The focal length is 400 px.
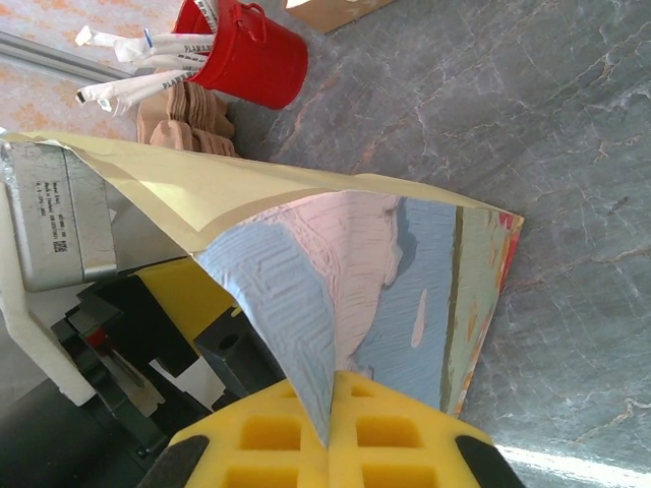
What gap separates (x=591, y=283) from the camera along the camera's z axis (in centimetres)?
25.9

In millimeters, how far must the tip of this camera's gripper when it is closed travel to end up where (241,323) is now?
38

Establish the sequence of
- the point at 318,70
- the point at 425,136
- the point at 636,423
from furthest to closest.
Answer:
1. the point at 318,70
2. the point at 425,136
3. the point at 636,423

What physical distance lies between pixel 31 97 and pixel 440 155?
77.7 centimetres

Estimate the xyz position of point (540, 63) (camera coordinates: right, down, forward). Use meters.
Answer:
(0.152, -0.127, 0.283)

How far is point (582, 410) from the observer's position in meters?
0.261

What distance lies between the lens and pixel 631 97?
24.7 cm

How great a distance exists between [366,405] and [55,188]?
0.113 meters

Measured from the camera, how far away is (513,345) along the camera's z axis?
11.47 inches

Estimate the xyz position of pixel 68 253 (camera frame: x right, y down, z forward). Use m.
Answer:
(-0.084, 0.004, 0.126)

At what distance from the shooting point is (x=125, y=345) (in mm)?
168

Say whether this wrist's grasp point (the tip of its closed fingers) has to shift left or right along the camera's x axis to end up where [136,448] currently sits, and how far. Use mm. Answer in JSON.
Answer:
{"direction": "left", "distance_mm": 63}

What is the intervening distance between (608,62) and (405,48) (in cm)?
16.5

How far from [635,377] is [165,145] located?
47.6cm

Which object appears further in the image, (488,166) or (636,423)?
(488,166)

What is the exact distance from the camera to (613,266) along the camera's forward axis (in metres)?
0.251

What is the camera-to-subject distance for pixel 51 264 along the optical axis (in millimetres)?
123

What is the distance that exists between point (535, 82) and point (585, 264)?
5.28 inches

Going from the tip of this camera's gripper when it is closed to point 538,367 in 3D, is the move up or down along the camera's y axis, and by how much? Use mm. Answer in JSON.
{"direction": "down", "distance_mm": 55}

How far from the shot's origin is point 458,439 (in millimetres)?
63

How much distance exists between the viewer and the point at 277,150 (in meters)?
0.481

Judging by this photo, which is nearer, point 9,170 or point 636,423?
point 9,170

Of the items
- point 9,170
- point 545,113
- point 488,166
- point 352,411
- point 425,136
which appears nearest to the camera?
point 352,411

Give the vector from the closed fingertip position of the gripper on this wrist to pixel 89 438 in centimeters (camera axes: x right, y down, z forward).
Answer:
(-7.7, 2.8, 3.2)

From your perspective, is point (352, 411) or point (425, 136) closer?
point (352, 411)

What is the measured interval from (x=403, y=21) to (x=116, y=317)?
0.346 m

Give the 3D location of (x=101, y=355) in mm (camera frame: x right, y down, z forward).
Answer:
(-82, 41, 141)
